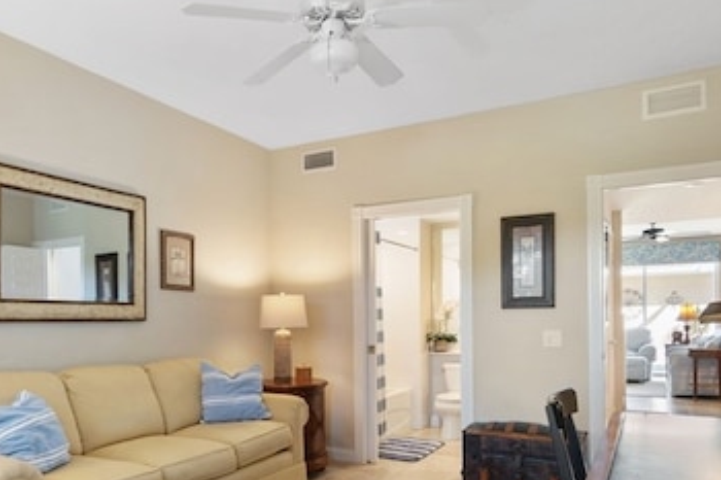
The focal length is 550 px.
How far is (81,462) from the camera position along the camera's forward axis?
2.50 m

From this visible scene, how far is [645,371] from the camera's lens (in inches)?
365

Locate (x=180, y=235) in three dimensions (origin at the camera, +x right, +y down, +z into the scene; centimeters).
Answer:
(-137, -2, 410)

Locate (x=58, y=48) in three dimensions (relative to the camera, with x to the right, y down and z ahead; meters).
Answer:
(-1.75, -1.09, 3.23)

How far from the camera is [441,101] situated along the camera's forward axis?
14.0 ft

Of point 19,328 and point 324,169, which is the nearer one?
point 19,328

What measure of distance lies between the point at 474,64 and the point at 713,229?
26.9 ft

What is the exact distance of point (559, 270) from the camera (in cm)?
412

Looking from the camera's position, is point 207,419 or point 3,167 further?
point 207,419

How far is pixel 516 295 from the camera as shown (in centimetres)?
422

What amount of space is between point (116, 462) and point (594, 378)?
123 inches

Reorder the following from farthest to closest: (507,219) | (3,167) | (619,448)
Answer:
1. (507,219)
2. (3,167)
3. (619,448)

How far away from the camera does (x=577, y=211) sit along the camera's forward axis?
4126 mm

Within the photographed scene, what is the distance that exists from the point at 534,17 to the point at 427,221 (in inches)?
141

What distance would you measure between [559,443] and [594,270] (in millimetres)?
2309

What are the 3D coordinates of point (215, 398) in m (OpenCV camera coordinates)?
(-0.98, 1.07, 3.53)

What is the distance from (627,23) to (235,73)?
222 centimetres

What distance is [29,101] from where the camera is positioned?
3.14 meters

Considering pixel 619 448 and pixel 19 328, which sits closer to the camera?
pixel 619 448

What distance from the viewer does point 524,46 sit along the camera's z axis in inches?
137

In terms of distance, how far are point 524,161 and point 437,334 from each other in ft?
9.01

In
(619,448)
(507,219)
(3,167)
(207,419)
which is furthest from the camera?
(507,219)

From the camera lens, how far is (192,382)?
3.62 metres
